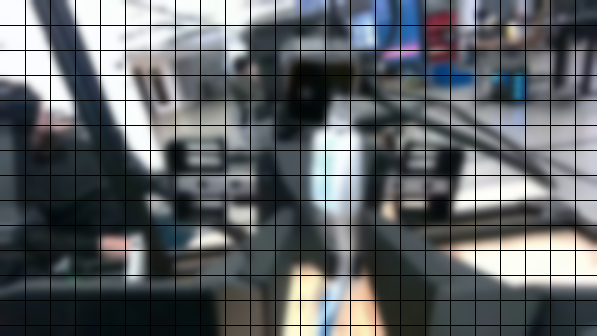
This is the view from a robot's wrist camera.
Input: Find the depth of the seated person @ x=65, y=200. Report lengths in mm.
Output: 906
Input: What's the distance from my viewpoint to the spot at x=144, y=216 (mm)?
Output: 530
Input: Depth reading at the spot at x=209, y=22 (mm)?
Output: 4584
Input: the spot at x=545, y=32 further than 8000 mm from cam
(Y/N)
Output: N.
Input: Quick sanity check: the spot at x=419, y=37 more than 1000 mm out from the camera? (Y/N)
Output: N.
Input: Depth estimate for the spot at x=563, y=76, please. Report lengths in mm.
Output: 3820
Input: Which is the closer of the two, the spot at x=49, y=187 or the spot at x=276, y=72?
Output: spot at x=276, y=72
